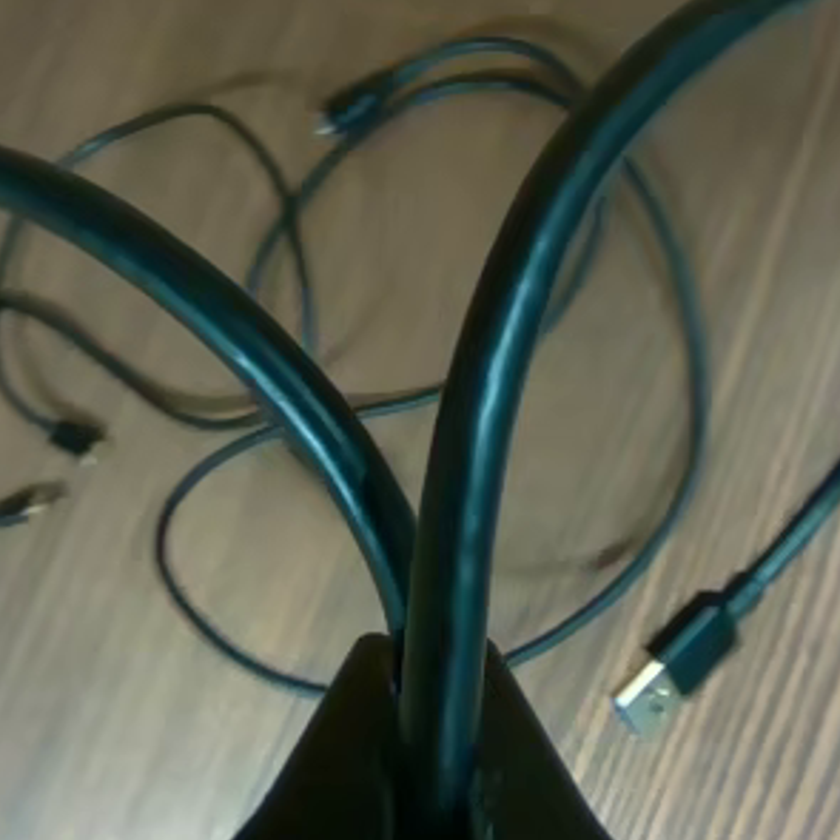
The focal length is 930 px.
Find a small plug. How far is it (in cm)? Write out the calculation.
Location: (687, 647)
Opposite edges: (625, 719), (726, 607)
Span in the image = sqrt((726 - 625)^2 + (719 - 607)^2) = 151 px
True span ≈ 5.7 cm
Depth = focal length * true span / span in the image = 930 * 5.7 / 151 = 35.1 cm
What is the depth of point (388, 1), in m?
0.430
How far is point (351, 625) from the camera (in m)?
0.389
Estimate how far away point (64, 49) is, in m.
0.487
